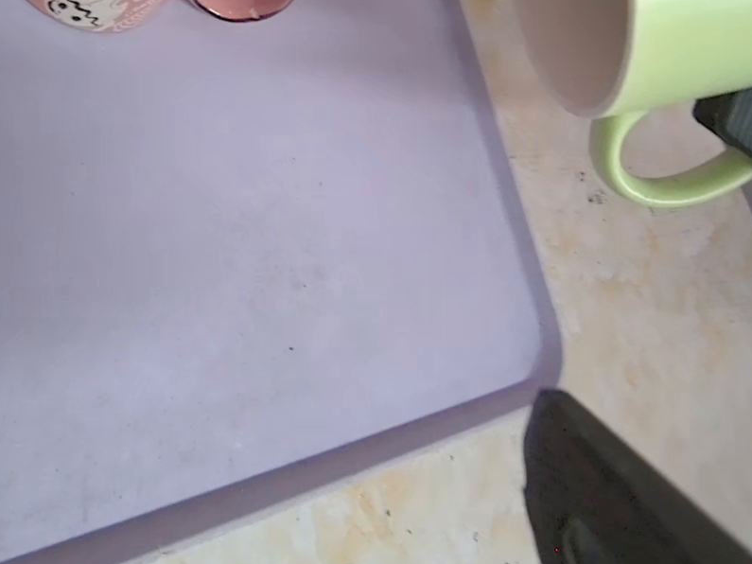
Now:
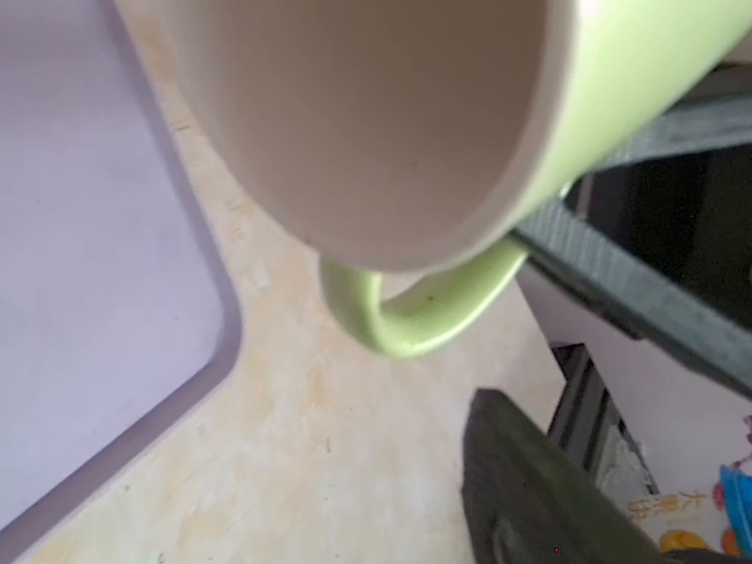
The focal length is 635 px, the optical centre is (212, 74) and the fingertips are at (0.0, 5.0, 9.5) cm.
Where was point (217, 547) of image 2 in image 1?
[522, 554]
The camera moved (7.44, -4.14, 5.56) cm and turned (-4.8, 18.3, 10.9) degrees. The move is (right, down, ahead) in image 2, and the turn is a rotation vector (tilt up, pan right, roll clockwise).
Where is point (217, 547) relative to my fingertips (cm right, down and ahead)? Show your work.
Match in image 1: (522, 554)
Lens distortion: small
Corrected for the turn = (522, 554) rotated by (4.8, -18.3, -10.9) degrees = (355, 392)
Disparity in y = 392 − 547 = -155 px
Pixels from centre = 392 − 74 = 318 px
Depth = (focal length × move down − pixels from centre × move ahead) / disparity = (635 × (-4.14) − 318 × 5.56) / (-155) = (-2628.9 − 1768.08) / (-155) = -4396.98 / (-155) = 28.4 cm
Right of the camera ≈ 0.2 cm
Down from the camera ≈ 19.9 cm
Offset = (right, down, depth) − fingertips = (0.2, 19.9, 28.4) − (0.0, 5.0, 9.5) = (0.2, 14.9, 18.9) cm
Between the fingers? no
